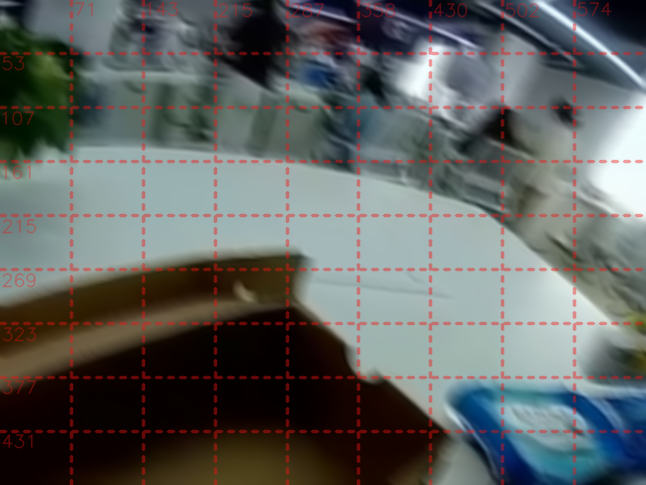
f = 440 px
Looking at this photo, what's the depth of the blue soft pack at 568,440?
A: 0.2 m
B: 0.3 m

B: 0.3 m

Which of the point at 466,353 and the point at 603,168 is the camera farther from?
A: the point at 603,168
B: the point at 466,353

A: the point at 603,168

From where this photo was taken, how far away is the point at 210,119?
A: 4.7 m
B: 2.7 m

B: 2.7 m

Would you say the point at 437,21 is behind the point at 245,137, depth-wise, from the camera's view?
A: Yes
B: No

A: Yes

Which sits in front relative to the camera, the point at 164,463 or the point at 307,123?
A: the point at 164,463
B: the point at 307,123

A: the point at 164,463

